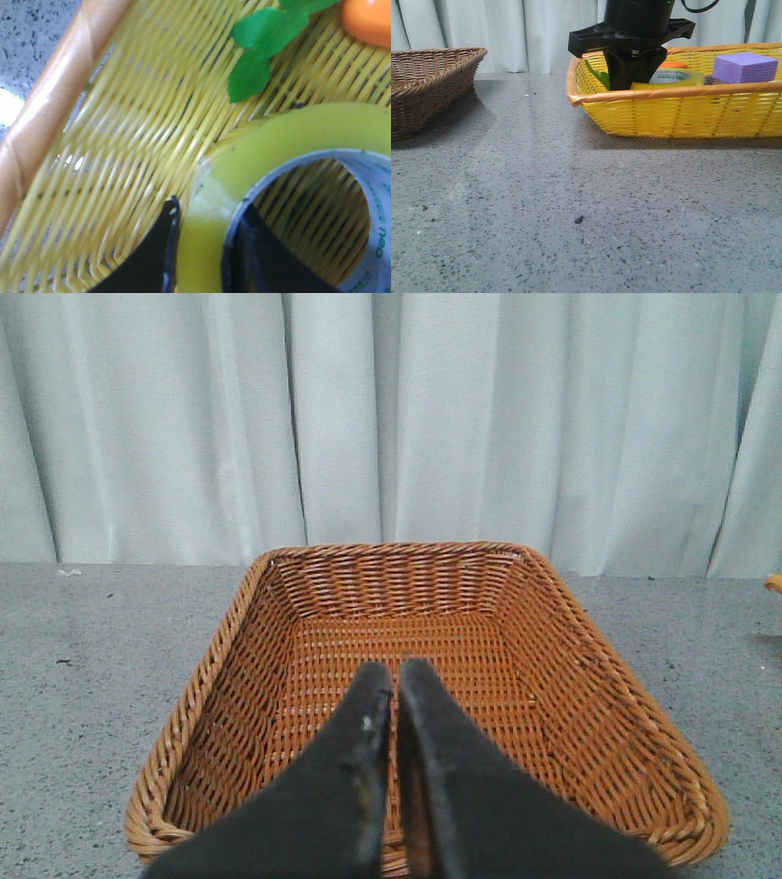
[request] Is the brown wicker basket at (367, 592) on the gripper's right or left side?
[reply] left
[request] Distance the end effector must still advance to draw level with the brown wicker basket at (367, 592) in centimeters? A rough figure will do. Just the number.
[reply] 38
